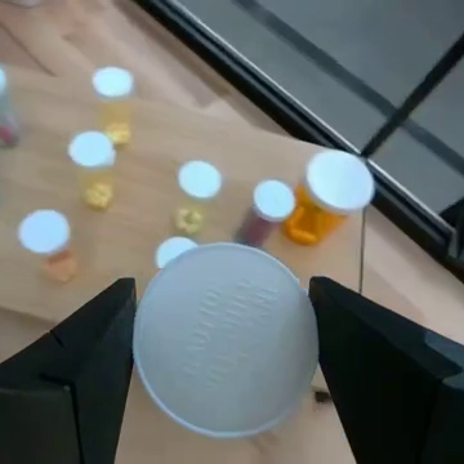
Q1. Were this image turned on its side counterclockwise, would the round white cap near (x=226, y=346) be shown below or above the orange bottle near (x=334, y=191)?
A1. below

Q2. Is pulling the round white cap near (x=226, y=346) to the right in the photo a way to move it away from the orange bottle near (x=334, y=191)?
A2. no

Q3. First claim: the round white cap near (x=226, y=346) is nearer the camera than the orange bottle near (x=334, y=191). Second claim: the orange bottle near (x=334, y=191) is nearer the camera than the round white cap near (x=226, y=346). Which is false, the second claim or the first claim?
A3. the second claim

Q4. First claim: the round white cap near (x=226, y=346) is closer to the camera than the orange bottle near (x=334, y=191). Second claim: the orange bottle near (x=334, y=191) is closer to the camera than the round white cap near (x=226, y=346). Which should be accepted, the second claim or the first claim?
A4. the first claim

